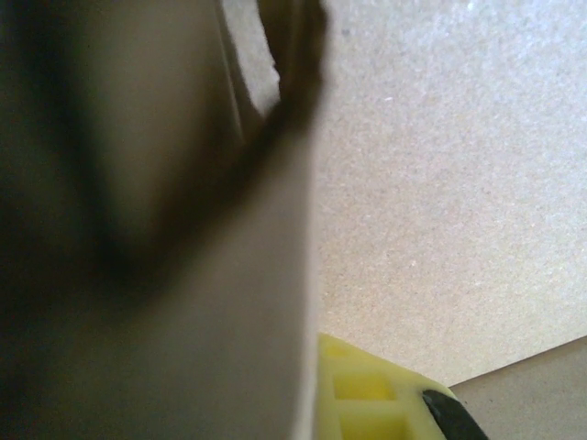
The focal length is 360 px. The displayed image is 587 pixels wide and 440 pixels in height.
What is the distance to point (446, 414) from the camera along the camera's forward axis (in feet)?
0.182

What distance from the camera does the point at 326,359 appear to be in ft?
0.245

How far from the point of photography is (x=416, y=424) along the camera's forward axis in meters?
0.056

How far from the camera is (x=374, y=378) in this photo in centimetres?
7.1

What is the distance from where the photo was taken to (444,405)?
5.8 cm

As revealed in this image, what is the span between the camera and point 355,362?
0.074m

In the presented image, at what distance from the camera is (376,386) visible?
0.070 m

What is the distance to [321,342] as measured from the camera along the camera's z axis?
0.083 metres

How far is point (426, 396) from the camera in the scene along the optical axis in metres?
0.061
